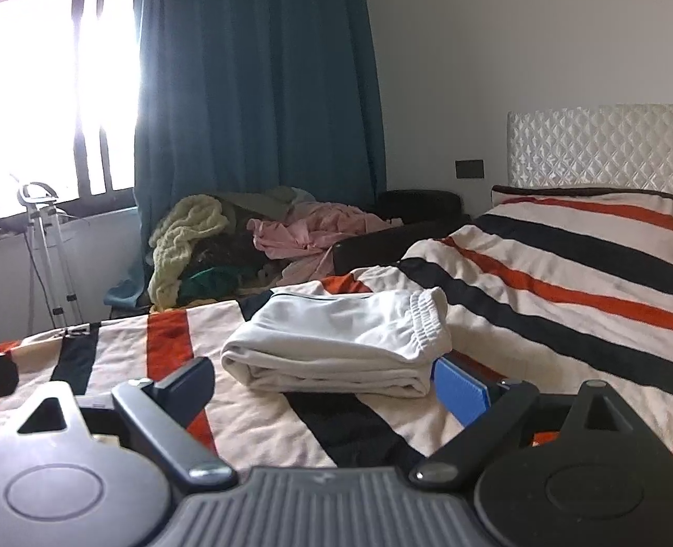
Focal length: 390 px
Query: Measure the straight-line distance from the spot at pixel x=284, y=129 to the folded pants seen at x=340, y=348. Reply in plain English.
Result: The actual distance between the spot at pixel x=284, y=129 and the folded pants seen at x=340, y=348 is close to 170 cm.
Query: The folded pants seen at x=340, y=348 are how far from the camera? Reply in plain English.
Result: The picture puts the folded pants seen at x=340, y=348 at a depth of 52 cm.
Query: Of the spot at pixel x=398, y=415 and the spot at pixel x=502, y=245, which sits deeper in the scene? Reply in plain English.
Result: Of the spot at pixel x=398, y=415 and the spot at pixel x=502, y=245, the one farther from the camera is the spot at pixel x=502, y=245.
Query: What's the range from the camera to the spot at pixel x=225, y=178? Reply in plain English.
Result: Seen from the camera, the spot at pixel x=225, y=178 lies at a depth of 185 cm.
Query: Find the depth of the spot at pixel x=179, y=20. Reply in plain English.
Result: The picture puts the spot at pixel x=179, y=20 at a depth of 155 cm.
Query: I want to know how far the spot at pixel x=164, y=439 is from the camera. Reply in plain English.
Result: Seen from the camera, the spot at pixel x=164, y=439 lies at a depth of 7 cm.
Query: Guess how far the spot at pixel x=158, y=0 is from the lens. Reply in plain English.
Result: The depth of the spot at pixel x=158, y=0 is 148 cm.
